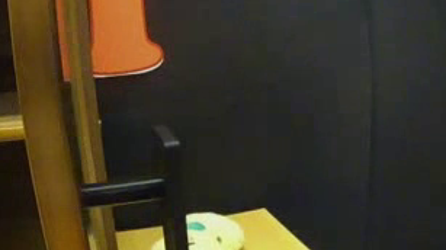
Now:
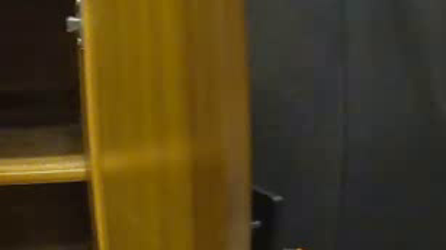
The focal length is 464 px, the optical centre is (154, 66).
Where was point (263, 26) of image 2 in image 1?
out of view
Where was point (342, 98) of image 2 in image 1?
[368, 53]
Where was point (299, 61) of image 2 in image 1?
[322, 15]
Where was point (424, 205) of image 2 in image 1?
out of view
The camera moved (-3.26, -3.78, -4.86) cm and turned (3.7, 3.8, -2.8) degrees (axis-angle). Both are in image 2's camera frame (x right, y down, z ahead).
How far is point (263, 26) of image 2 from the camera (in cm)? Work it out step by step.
Match in image 1: out of view, so can't triangulate
Depth by eye: about 113.2 cm
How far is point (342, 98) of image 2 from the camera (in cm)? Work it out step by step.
Match in image 1: (368, 53)
Lens distortion: too large to triangulate
Depth by eye: about 115.7 cm
